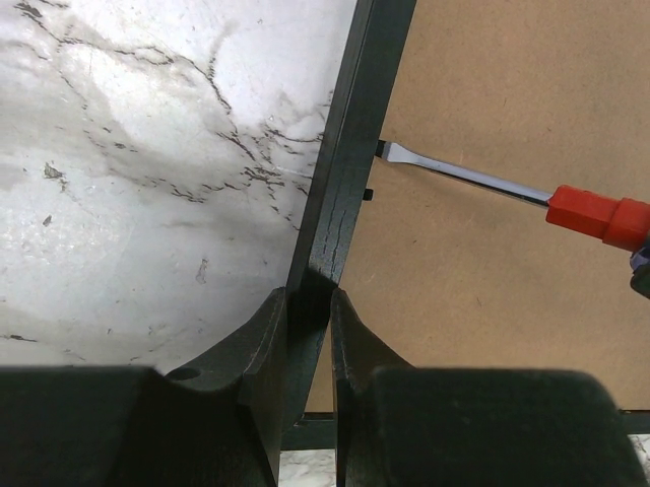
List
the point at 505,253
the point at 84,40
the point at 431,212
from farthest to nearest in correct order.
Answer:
1. the point at 505,253
2. the point at 431,212
3. the point at 84,40

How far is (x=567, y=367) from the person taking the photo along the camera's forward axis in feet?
0.730

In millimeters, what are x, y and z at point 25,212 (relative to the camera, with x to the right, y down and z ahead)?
(-91, -11, 118)

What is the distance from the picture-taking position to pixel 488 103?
6.07 inches

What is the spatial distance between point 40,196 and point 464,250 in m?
0.156

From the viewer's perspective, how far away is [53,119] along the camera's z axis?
0.115 meters

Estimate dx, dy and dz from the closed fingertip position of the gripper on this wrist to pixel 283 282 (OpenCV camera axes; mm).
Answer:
(-11, -5, 6)

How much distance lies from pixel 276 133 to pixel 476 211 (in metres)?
0.089

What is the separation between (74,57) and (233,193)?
0.194 ft

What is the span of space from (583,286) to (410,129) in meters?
0.134

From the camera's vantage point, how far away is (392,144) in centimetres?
14.2

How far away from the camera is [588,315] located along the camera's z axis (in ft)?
0.700

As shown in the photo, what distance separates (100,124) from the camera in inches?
4.69

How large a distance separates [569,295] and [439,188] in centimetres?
10.4

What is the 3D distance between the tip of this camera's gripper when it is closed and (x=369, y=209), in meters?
0.040

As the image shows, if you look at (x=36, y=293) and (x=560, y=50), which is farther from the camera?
(x=560, y=50)

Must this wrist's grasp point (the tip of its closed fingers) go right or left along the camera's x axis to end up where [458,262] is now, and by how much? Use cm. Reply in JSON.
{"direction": "right", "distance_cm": 6.3}

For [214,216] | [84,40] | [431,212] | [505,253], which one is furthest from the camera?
[505,253]

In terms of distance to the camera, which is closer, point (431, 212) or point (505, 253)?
point (431, 212)

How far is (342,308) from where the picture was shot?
0.389ft

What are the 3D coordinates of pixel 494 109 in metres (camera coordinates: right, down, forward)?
(0.065, -0.055, 0.156)

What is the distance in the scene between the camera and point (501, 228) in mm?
175

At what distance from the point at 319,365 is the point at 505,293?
0.450ft

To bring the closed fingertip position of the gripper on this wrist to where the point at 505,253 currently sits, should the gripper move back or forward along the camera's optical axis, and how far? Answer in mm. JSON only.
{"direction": "forward", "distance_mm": 30}

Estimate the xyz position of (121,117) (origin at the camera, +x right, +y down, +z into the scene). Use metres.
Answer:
(-0.063, -0.040, 0.121)

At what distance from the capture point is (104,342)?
0.449ft
